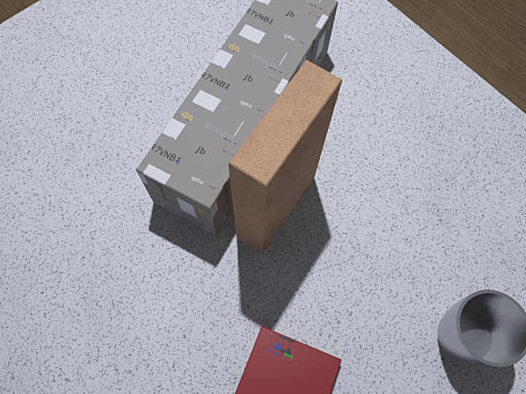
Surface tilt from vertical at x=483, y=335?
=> 90°
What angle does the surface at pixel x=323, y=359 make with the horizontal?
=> 0°
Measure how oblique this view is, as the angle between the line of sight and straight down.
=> 21°
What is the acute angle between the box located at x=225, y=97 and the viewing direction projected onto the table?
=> 26°
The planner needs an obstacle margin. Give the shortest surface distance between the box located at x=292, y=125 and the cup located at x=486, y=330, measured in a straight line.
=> 0.137 m
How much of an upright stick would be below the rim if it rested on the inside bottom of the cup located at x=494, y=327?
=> 0.044 m
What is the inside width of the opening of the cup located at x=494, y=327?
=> 0.045 m
